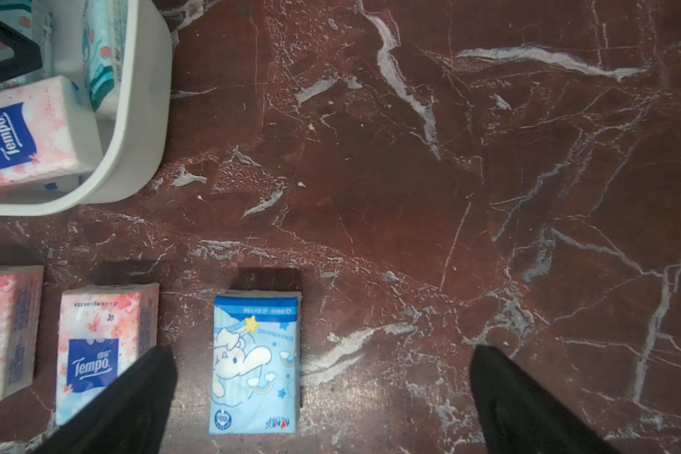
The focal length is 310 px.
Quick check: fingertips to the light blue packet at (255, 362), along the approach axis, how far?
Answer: Around 6.2 centimeters
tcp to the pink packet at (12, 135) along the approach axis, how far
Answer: Around 10.9 centimeters
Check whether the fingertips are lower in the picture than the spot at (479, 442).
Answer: No
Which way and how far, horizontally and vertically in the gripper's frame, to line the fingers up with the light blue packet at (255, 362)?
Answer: Left 4.0 centimeters, then down 8.8 centimeters
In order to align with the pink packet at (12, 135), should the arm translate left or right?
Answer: Left
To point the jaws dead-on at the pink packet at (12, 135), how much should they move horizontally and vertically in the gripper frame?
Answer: Left 17.9 centimeters, then up 3.0 centimeters
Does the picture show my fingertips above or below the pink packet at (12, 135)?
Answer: Below
